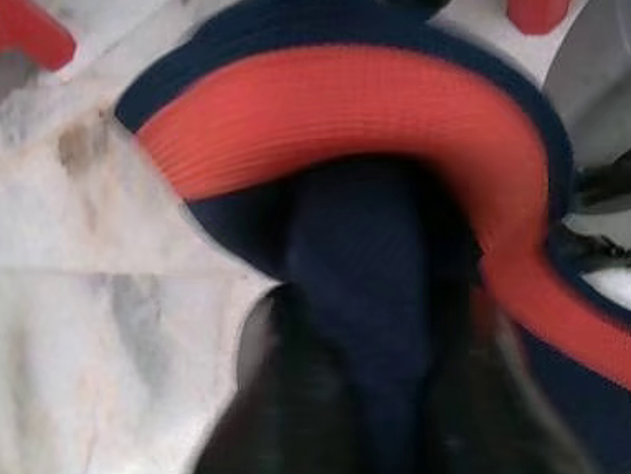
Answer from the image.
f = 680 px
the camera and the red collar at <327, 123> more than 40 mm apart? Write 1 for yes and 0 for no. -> 1
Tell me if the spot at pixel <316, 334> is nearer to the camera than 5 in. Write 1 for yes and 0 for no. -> 1
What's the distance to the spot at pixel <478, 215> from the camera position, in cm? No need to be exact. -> 8 cm
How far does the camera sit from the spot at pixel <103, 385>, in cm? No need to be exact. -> 93 cm
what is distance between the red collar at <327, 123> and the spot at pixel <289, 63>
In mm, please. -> 8 mm
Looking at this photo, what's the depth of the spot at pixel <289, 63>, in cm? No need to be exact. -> 7 cm
